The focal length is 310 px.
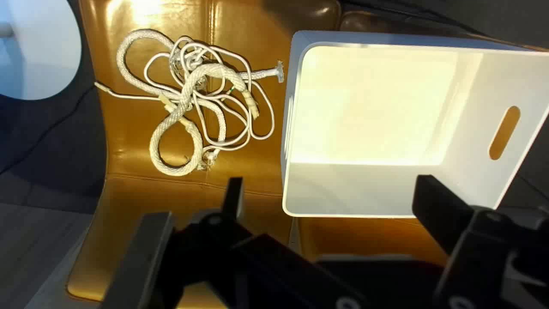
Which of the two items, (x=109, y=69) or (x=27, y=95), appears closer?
(x=109, y=69)

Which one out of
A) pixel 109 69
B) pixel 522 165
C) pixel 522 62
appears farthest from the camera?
pixel 522 165

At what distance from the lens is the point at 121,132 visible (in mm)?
656

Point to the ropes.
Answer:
(186, 97)

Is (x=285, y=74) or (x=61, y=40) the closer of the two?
(x=285, y=74)

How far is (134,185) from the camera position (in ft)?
2.21

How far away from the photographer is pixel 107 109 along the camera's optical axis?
634 mm

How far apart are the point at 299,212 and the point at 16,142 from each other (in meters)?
1.62

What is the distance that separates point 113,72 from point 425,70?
0.58m

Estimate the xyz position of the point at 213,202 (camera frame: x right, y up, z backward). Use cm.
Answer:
(-13.0, -10.5, -68.3)

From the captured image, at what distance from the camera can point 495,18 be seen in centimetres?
114.0

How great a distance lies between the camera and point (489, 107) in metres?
0.56

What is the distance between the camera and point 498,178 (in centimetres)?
54.5

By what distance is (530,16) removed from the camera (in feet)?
3.72

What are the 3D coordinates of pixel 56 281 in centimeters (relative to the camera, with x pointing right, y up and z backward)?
(-43.3, -25.5, -62.9)

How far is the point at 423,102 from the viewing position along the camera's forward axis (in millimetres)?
614

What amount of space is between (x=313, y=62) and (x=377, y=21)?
0.13m

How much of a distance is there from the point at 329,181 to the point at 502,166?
11.67 inches
